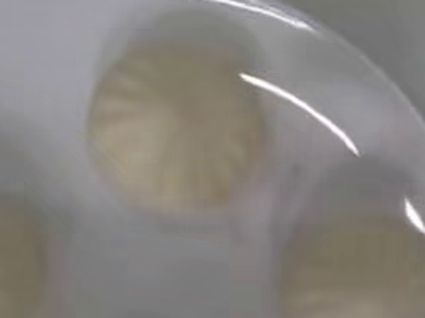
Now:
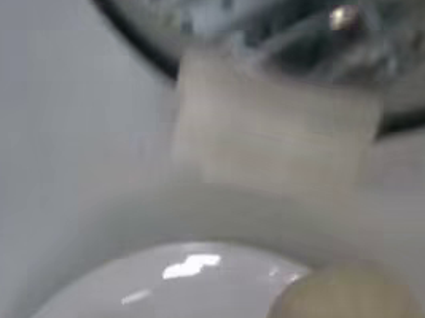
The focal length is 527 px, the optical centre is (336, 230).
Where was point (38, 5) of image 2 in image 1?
out of view
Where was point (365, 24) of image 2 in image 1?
out of view
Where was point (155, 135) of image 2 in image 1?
out of view
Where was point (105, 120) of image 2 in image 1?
out of view
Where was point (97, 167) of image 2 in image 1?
out of view
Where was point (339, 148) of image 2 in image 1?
out of view
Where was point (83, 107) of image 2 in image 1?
out of view
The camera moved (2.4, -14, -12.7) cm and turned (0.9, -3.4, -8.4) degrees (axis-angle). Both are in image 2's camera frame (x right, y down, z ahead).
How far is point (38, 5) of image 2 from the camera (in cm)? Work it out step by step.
Same point in image 1: out of view, so can't triangulate
Estimated depth ≈ 40.3 cm
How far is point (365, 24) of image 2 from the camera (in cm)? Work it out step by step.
Same point in image 1: out of view, so can't triangulate
Estimated depth ≈ 28.6 cm
